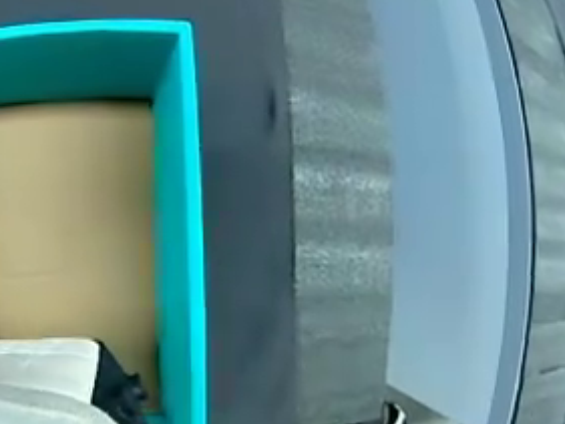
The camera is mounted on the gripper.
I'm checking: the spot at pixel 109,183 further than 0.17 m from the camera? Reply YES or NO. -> YES
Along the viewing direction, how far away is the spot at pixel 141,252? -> 0.348 m
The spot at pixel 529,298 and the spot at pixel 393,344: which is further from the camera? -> the spot at pixel 393,344
